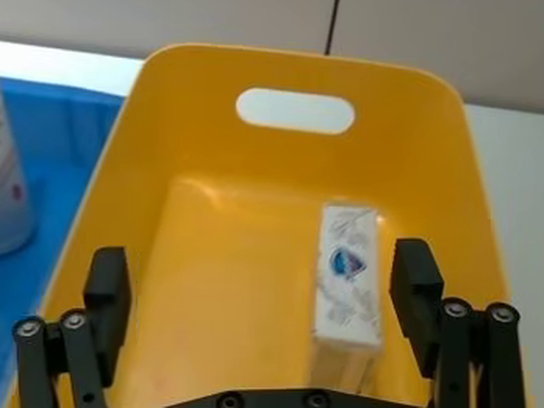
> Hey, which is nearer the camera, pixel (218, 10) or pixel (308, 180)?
pixel (308, 180)
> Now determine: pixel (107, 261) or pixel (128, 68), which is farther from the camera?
pixel (128, 68)
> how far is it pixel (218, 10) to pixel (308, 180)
195 millimetres
